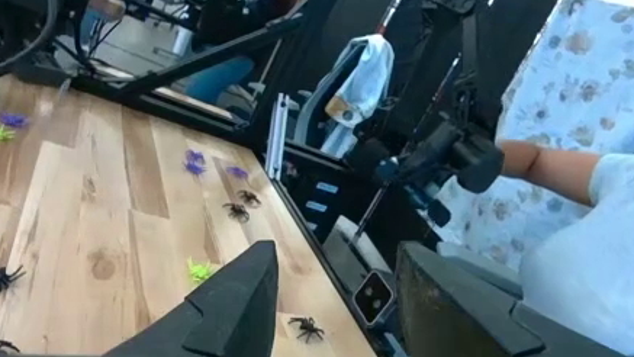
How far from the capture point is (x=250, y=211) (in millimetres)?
600

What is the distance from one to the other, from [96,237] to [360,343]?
10.31 inches

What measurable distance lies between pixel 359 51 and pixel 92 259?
1.948 m

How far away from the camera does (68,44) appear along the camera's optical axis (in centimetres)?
67.0

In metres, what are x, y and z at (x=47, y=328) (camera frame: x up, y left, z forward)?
(-0.096, 0.172, 0.291)

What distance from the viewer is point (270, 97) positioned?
789 millimetres

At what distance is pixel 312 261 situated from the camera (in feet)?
1.830

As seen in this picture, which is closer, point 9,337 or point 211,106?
point 9,337

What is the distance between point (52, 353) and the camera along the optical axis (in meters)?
0.277

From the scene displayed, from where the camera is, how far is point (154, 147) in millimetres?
628

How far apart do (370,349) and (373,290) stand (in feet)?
0.187

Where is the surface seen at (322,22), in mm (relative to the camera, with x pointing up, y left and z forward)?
(244, -8, 739)

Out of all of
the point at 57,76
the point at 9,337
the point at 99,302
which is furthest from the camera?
the point at 57,76

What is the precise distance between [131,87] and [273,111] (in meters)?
0.230

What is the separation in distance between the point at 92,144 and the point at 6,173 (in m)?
0.137

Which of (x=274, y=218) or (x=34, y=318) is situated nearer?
(x=34, y=318)

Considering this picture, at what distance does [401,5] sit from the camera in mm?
2504

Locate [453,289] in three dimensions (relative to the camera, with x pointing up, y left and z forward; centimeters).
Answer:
(-1.9, -2.3, 8.0)

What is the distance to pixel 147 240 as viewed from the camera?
43.0 cm

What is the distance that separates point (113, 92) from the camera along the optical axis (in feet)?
2.304

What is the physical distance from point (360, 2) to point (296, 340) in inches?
99.86

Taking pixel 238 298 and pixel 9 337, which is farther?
pixel 9 337

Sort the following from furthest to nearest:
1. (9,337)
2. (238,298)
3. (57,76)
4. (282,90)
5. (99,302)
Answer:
(282,90)
(57,76)
(99,302)
(9,337)
(238,298)
